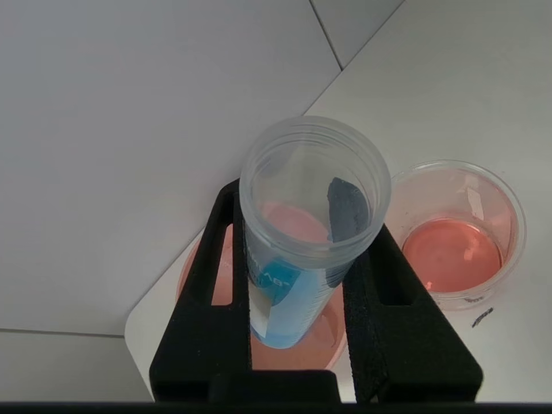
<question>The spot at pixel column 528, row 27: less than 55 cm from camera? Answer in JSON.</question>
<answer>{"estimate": true}</answer>
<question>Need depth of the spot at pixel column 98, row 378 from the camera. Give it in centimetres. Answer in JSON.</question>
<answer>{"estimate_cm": 45.8}</answer>
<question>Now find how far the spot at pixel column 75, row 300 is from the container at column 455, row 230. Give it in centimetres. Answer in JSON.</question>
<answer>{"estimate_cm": 35.3}</answer>
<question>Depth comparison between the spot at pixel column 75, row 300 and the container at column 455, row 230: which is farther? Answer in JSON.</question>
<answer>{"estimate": "spot at pixel column 75, row 300"}</answer>
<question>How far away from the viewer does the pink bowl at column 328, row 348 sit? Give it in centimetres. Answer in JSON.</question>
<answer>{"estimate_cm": 28.4}</answer>
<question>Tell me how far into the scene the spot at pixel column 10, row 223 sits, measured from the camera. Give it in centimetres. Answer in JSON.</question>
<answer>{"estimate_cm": 26.5}</answer>
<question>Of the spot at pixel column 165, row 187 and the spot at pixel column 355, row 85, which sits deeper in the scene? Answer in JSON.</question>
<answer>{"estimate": "spot at pixel column 355, row 85"}</answer>
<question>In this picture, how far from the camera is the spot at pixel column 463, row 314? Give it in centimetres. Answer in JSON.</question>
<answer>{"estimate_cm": 28.8}</answer>
